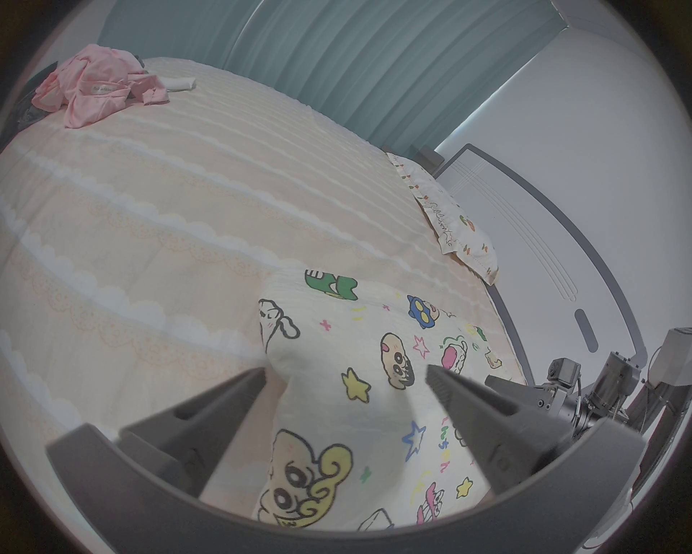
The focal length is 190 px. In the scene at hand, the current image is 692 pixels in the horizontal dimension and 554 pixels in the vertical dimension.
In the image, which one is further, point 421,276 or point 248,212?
point 421,276

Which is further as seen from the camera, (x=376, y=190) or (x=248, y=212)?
(x=376, y=190)

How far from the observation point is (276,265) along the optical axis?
156mm

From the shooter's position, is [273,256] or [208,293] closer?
[208,293]

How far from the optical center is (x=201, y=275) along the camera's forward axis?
4.25 inches

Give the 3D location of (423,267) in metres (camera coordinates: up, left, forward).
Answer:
(0.019, -0.146, 0.337)

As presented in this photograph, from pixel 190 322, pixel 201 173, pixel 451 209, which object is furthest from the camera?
pixel 451 209

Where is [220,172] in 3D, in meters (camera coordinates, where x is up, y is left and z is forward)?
(0.120, 0.142, 0.171)

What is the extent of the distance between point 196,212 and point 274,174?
0.431 ft

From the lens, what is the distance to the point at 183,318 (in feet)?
0.29

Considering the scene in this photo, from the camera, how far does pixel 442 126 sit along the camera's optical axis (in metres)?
1.13

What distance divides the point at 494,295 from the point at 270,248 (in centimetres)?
85.1

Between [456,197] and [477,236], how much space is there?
0.57 metres

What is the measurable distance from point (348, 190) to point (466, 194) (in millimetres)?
932

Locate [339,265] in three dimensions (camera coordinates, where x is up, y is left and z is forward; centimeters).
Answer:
(1.3, 0.7, 20.2)

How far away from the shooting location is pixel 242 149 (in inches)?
8.59

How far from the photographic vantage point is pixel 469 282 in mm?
499

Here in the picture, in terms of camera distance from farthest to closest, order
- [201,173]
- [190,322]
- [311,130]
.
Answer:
[311,130], [201,173], [190,322]

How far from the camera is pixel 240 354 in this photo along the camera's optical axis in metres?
0.10

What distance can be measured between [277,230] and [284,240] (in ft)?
0.04

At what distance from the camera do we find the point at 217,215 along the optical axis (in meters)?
0.14

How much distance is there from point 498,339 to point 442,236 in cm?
34.3

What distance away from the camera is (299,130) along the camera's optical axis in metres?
0.41
